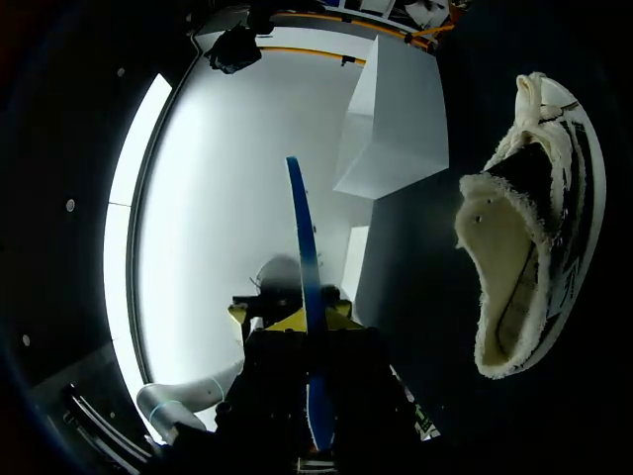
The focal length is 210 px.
How far would I have to move to get from the surface at [356, 251] to the surface at [272, 168] in a straight line (meters)? Answer in JSON.
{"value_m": 0.85}
Does the surface at [338, 85] lie beyond 2 m of the camera? Answer in JSON.
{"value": false}
dist the surface at [338, 85] to the surface at [346, 236] (meters)? Answer in JSON.
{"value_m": 1.27}
What is the depth value of the surface at [280, 136] (meters)? Answer in JSON.
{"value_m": 1.46}
How far away from the viewer does the surface at [346, 236] sit (meters)? Answer in JSON.
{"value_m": 1.54}
Estimate depth: the surface at [193, 137]. (in meters) Answer in JSON.
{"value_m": 1.41}
Report the depth value at the surface at [243, 101]. (in meters) Answer in JSON.
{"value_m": 1.43}
